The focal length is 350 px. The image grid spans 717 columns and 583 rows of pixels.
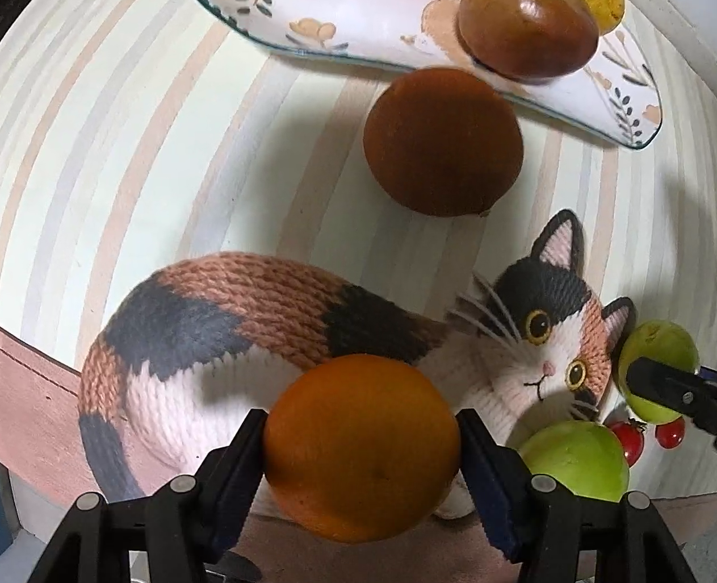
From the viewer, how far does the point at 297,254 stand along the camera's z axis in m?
0.132

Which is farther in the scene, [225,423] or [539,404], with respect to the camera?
[539,404]

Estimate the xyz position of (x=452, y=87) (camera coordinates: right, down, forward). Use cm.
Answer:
(2.9, -6.4, 9.2)

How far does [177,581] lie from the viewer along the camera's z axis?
37mm

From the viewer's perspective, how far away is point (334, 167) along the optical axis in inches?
5.31

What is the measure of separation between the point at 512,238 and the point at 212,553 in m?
0.159

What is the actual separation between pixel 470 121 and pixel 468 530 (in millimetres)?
183

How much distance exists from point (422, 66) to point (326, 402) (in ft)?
0.447

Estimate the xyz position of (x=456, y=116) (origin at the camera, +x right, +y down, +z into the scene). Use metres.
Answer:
(0.028, -0.052, 0.091)

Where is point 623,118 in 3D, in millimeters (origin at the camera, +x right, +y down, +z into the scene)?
(157, -109, 145)

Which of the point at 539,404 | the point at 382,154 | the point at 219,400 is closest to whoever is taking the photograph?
the point at 382,154

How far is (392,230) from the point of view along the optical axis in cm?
13.8

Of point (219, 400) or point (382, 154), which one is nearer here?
point (382, 154)

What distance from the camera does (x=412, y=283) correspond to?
0.139m

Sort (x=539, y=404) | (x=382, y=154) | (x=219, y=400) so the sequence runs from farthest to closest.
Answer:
(x=539, y=404)
(x=219, y=400)
(x=382, y=154)

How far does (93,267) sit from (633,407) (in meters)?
0.277

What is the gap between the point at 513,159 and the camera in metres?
0.098

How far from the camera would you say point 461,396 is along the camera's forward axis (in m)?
0.142

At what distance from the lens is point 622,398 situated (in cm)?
16.0

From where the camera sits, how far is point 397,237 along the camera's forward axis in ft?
0.454

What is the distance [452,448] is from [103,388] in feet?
0.466

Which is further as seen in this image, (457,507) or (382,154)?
(457,507)

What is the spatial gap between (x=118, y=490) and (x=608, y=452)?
22.6 centimetres
